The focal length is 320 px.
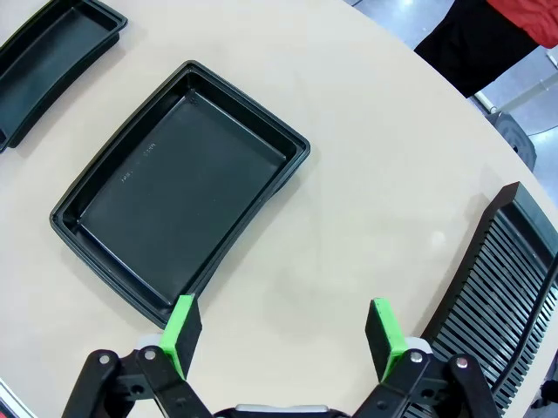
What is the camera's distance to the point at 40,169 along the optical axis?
24.1 cm

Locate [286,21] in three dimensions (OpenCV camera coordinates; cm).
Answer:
(0.9, -22.2, 30.5)

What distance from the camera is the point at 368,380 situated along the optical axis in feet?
0.847

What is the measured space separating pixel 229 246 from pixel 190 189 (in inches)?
2.71

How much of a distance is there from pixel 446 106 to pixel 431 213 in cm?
14.0

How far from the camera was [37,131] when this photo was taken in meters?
0.245

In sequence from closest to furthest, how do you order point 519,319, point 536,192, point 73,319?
point 73,319, point 519,319, point 536,192

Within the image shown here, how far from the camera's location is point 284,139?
258mm

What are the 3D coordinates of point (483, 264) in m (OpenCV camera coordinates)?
(0.213, 0.049, 0.273)

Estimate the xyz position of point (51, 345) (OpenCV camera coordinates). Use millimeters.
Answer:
(-212, 120, 218)

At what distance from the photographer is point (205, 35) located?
0.945 ft

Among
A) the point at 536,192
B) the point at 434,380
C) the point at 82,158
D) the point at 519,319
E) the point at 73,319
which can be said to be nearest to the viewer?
the point at 434,380

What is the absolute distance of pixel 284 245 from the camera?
0.875ft

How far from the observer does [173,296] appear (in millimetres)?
244

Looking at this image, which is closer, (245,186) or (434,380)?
(434,380)

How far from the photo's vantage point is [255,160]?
0.274 m

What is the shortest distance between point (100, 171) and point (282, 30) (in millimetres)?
239

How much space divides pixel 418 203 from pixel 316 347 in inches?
6.80

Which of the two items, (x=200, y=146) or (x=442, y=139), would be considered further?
(x=442, y=139)

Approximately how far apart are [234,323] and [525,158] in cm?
128.6

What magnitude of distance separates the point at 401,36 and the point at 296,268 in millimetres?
1649

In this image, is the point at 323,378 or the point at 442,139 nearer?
the point at 323,378

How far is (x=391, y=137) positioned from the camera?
300mm
